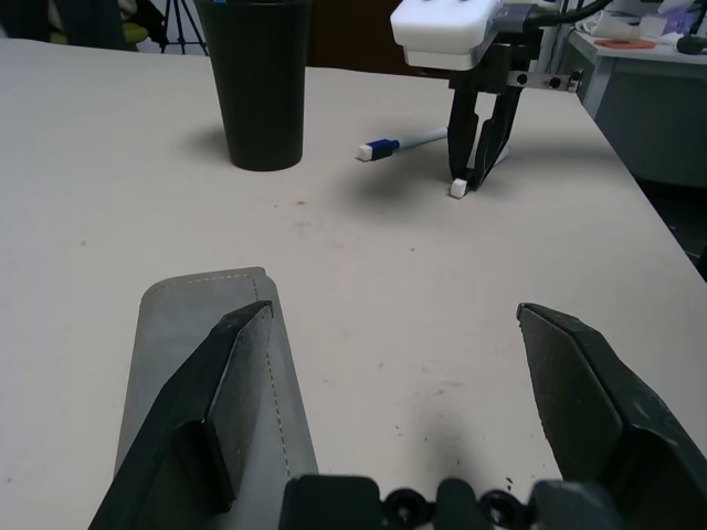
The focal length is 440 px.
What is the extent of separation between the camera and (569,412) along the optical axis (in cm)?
9.0

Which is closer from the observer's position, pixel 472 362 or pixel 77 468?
pixel 77 468

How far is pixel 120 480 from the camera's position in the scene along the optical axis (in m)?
0.06

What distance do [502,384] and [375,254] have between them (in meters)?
0.10

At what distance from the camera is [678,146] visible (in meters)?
1.59

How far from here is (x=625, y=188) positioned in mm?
333

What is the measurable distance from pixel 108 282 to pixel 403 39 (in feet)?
0.64

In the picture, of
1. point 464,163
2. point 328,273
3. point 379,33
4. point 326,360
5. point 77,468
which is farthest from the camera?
point 379,33

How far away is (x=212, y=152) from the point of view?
366mm

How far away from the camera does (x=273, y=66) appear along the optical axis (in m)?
0.29

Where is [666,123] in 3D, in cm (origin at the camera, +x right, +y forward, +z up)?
(111.9, 154.0, 53.0)

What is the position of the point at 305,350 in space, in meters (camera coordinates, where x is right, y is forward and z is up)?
(-0.022, 0.191, -0.035)

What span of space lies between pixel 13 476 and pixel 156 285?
0.260ft

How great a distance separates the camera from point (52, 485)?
0.457 ft

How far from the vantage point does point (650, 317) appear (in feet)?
0.70

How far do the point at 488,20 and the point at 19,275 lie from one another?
271mm

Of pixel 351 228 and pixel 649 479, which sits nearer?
pixel 649 479

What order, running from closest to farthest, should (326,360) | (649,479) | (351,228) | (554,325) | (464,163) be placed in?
1. (649,479)
2. (554,325)
3. (326,360)
4. (351,228)
5. (464,163)

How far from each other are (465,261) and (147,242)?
18.7 centimetres

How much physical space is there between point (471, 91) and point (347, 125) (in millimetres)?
172

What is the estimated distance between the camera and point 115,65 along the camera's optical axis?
0.61 meters

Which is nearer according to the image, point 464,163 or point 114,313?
point 114,313

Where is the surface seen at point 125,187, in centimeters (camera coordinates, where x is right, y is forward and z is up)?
(-16.6, 31.1, 6.0)
